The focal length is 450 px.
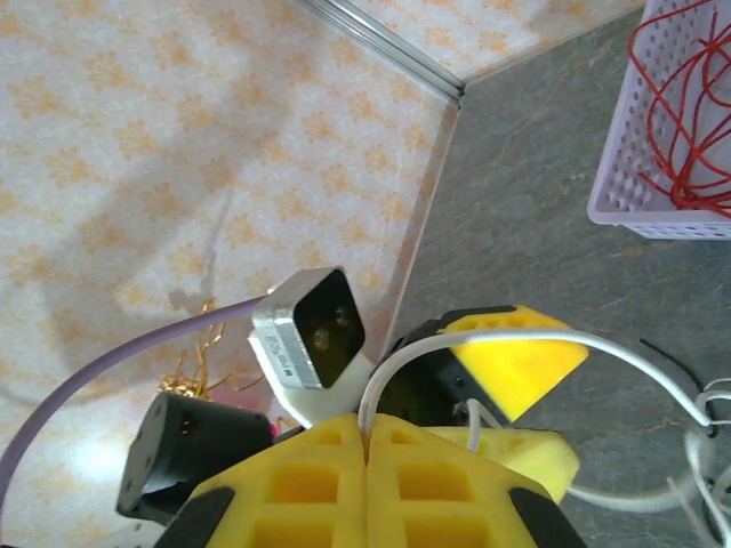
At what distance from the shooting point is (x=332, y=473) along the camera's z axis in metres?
0.070

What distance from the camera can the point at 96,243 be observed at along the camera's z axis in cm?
62.2

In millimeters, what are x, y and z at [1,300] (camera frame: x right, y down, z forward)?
(-482, 40, 578)

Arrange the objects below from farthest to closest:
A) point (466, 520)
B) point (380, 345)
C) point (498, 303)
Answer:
1. point (380, 345)
2. point (498, 303)
3. point (466, 520)

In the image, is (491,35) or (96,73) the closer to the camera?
(96,73)

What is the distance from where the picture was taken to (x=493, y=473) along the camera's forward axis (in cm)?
6.7

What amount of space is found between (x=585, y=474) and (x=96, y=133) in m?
0.720

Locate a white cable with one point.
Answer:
(538,335)

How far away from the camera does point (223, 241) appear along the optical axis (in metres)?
0.702

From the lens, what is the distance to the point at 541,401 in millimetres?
476

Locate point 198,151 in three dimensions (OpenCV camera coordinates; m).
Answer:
(-0.260, -0.180, 0.673)

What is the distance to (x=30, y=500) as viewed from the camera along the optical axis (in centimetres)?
61.3

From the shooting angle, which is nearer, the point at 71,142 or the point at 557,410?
the point at 557,410

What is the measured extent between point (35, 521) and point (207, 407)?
61.0cm

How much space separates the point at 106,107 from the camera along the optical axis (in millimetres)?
613

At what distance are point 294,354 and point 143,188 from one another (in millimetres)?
569

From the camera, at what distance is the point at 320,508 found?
0.193ft

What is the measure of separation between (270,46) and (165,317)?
0.457 metres
